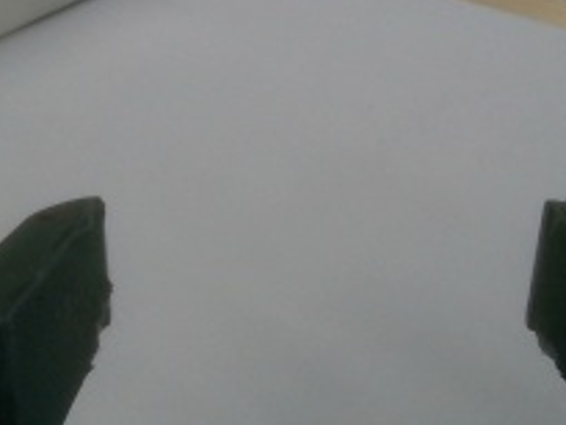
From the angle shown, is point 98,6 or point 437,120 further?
point 98,6

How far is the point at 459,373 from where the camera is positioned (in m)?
0.212

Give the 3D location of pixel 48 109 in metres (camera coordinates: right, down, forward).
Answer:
(-0.132, -0.058, 0.330)

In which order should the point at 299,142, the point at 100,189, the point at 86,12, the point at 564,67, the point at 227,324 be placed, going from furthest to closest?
1. the point at 86,12
2. the point at 564,67
3. the point at 299,142
4. the point at 100,189
5. the point at 227,324

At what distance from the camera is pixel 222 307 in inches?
9.21

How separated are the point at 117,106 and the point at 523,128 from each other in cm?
21.8

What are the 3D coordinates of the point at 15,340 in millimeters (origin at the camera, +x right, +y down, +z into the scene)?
(-28, 14, 63)

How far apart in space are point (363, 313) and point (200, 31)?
0.242 meters

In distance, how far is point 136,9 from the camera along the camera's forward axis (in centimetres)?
41.7

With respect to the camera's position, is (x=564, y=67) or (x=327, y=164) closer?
(x=327, y=164)

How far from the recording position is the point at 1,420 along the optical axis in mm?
63

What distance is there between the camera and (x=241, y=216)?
0.883ft

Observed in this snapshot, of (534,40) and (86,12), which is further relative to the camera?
(86,12)

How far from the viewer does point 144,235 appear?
0.262 m

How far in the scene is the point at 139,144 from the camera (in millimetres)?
307

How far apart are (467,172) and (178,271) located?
14.4 cm

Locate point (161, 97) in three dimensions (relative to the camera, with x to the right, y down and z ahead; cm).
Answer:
(-6.9, -6.5, 33.8)

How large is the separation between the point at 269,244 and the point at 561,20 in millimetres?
315

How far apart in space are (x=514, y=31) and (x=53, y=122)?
0.290 m

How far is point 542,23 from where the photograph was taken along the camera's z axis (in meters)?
0.395

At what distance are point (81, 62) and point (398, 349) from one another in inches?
10.43

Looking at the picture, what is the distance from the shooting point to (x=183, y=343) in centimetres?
22.3

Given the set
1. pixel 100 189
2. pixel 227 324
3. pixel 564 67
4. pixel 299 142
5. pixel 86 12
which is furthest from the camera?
pixel 86 12
